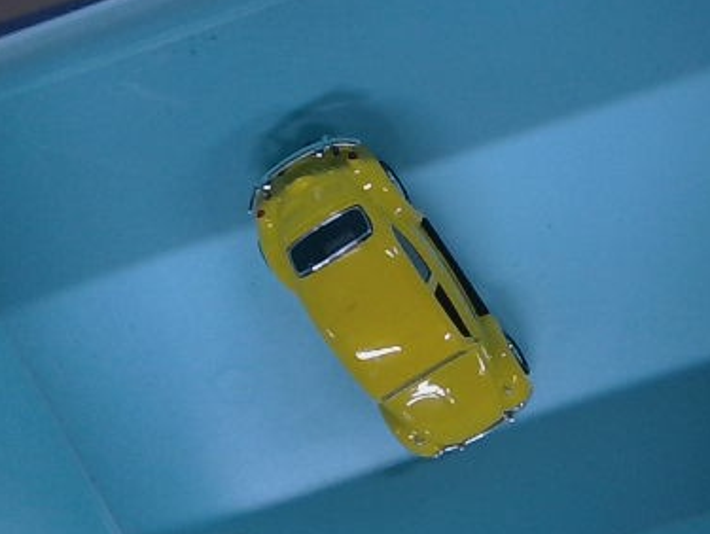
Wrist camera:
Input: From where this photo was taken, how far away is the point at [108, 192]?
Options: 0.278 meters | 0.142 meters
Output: 0.278 meters
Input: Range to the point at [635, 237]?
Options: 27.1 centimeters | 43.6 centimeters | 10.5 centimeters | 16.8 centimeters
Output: 27.1 centimeters
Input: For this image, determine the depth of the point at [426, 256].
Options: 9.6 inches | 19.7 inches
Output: 9.6 inches
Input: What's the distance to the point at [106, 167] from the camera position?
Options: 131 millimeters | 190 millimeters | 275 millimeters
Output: 275 millimeters
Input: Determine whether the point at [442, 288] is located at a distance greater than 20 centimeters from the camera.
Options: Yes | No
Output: Yes
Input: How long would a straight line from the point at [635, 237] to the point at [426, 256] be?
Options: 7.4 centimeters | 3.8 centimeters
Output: 7.4 centimeters
